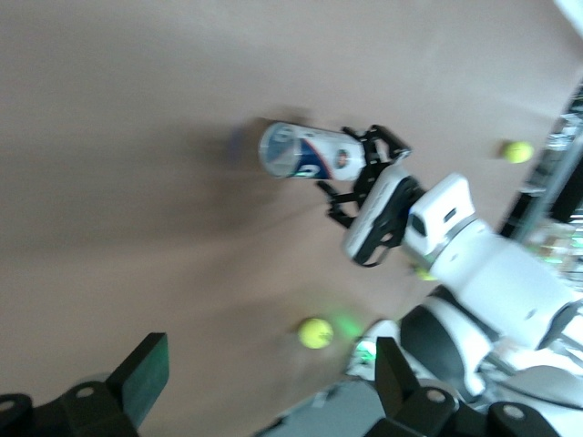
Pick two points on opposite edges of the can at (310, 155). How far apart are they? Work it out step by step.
Real size ≈ 6.9 cm
Edge pixels: (307, 177), (315, 129)
Size in pixels = √((315 − 307)² + (177 − 129)²) = 49 px
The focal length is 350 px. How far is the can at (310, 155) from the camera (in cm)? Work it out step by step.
Depth = focal length × real size / size in pixels = 350 × 6.9 / 49 = 49.3 cm
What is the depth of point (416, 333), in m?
0.429
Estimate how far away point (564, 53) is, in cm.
105.5
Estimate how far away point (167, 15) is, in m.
0.356
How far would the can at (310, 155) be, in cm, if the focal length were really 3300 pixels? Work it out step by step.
Depth = focal length × real size / size in pixels = 3300 × 6.9 / 49 = 464.7 cm
